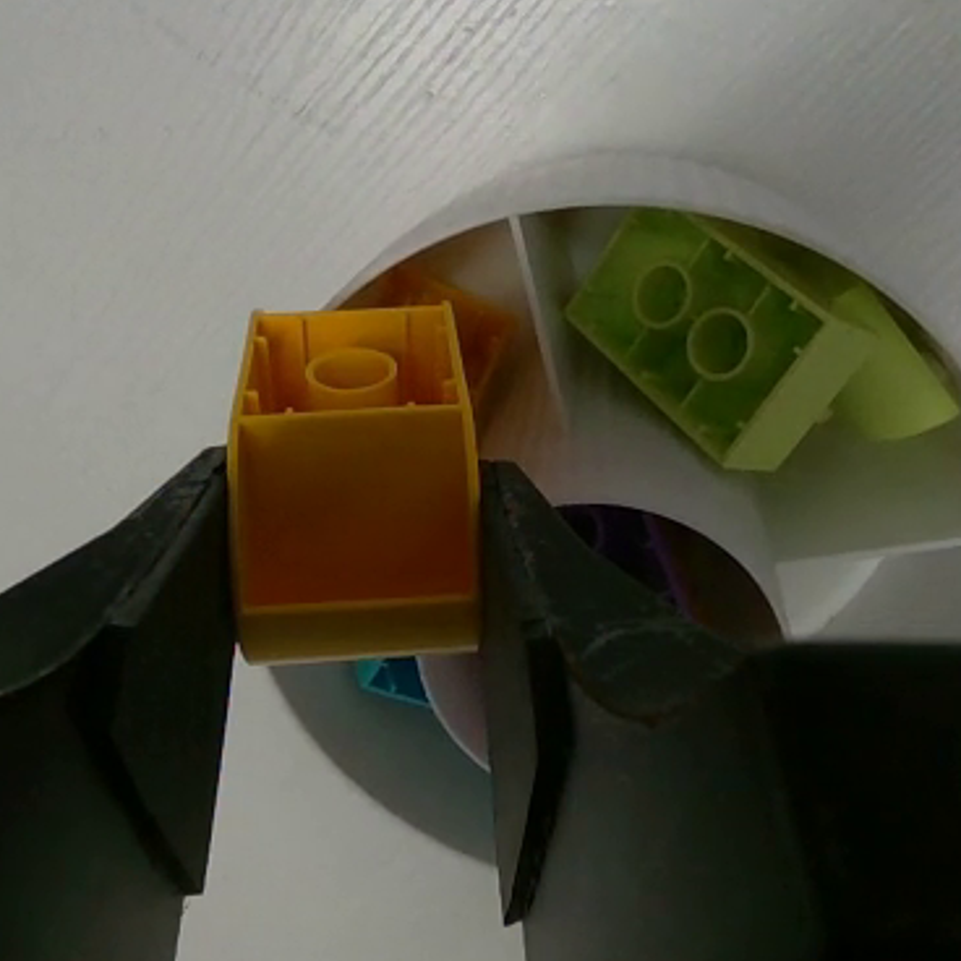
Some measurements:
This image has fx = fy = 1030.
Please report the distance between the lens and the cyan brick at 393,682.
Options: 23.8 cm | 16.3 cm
23.8 cm
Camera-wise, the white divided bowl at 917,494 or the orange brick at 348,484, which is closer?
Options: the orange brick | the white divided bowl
the orange brick
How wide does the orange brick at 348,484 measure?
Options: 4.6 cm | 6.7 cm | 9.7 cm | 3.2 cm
3.2 cm
